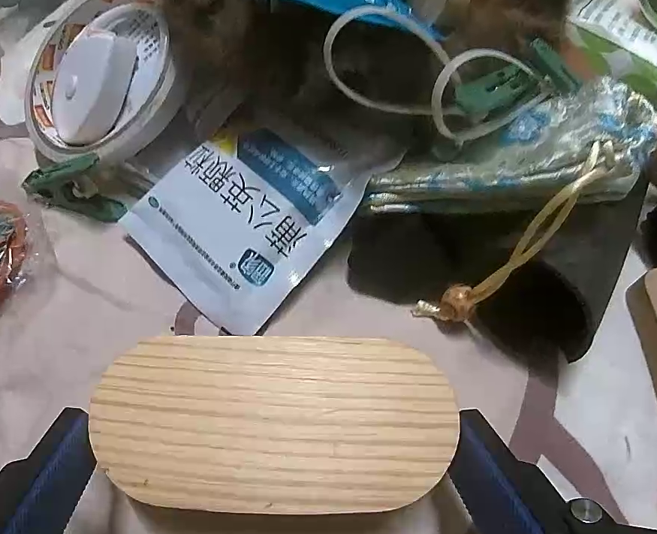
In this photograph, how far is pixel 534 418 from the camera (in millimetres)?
123

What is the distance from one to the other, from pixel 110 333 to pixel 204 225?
0.150 ft

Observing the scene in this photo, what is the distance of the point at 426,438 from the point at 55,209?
0.15m

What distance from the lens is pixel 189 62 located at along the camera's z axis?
0.15 metres

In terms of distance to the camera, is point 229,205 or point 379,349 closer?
point 379,349

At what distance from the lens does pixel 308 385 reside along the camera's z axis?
102 millimetres

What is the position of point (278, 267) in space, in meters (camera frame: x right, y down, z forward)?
(-0.015, 0.000, 0.139)

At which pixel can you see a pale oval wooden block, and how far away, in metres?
(272, 420), 0.098 metres

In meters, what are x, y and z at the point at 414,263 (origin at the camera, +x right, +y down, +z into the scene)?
(0.026, -0.001, 0.141)

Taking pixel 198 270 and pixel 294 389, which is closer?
pixel 294 389

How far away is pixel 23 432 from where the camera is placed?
0.12m

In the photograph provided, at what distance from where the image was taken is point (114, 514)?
0.11 meters

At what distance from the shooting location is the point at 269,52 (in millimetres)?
129

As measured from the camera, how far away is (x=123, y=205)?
0.15m

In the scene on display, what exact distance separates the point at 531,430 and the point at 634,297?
0.214 ft

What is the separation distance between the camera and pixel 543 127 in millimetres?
119

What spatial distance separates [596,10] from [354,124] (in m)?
0.13
